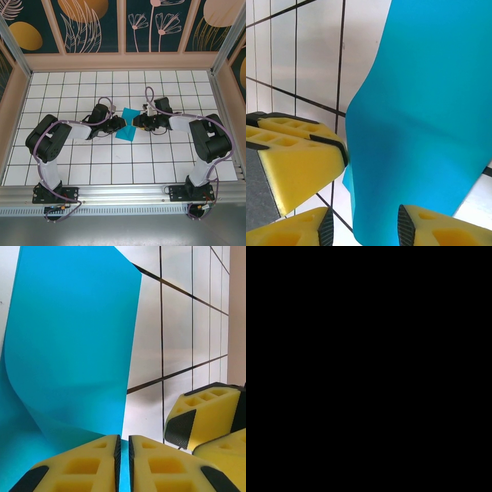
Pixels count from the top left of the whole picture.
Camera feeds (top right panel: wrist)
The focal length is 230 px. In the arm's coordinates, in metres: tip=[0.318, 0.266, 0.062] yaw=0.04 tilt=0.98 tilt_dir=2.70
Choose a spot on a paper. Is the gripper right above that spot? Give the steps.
Paper: pixel (446, 109)
Spot straight below the gripper: (439, 192)
Gap right in the image ≈ 0.005 m
Gap up in the image ≈ 0.045 m
Image right, in the arm's axes = (cos(yaw), sin(yaw)) = (cos(0.04), sin(0.04)) = (0.999, 0.040)
Image up, in the arm's axes = (-sin(yaw), cos(yaw)) = (-0.040, 0.999)
Move = gap right * image right + gap up * image up = 0.005 * (0.999, 0.040) + 0.045 * (-0.040, 0.999) = (0.003, 0.045) m
New position = tip + move = (0.318, 0.266) + (0.003, 0.045) = (0.321, 0.311) m
Distance to move = sqrt(0.003^2 + 0.045^2) = 0.045 m
Lined up (within 0.02 m)? 0.045 >= 0.02, so no
